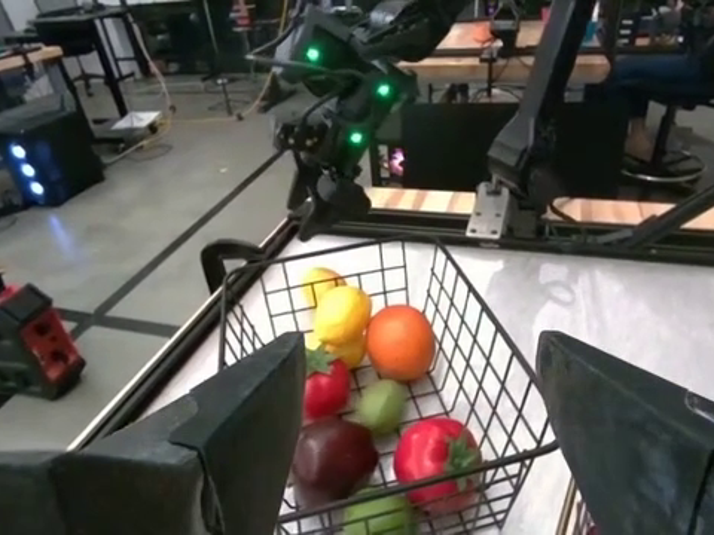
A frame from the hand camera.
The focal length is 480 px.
<question>i need the depth for the spot at pixel (518, 308)
Give it in cm.</question>
<answer>58.6</answer>
<question>Figure out the depth difference between the spot at pixel (701, 88) and the closer spot at pixel (473, 449)
Give it in cm.</question>
<answer>158.4</answer>
<question>In this picture, how far from the camera is the spot at pixel (393, 95)? Give it in cm.</question>
<answer>50.1</answer>
<question>Estimate the extra distance from the camera to the spot at pixel (0, 220) compared with the spot at pixel (516, 262). Give it in cm.</question>
<answer>246.9</answer>
<question>Camera distance of the spot at pixel (412, 149)? Give it in cm.</question>
<answer>193.9</answer>
<question>need distance the spot at pixel (516, 262) to the spot at pixel (412, 149)
Give it in cm.</question>
<answer>135.4</answer>
